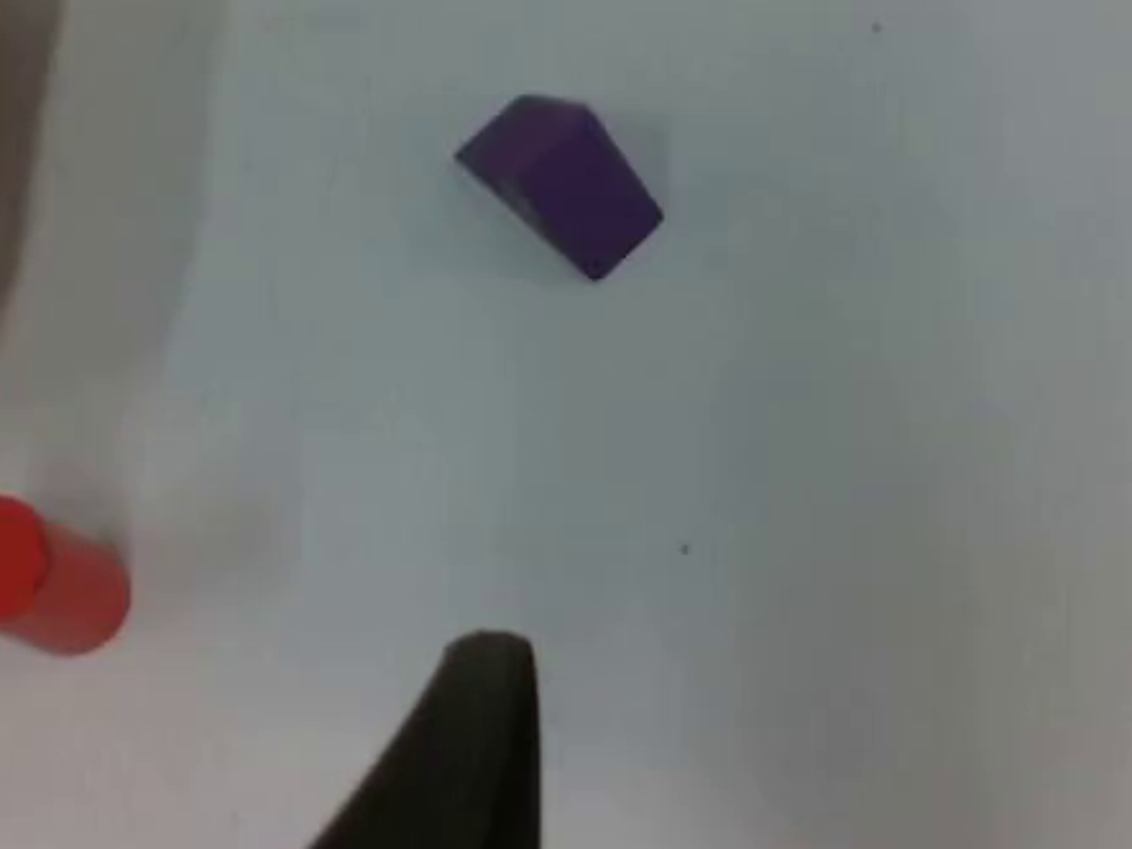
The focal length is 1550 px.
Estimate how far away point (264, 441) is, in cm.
42.5
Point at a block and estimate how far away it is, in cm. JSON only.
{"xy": [545, 152], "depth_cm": 41.2}
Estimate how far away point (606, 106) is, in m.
0.461
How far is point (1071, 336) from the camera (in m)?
0.427
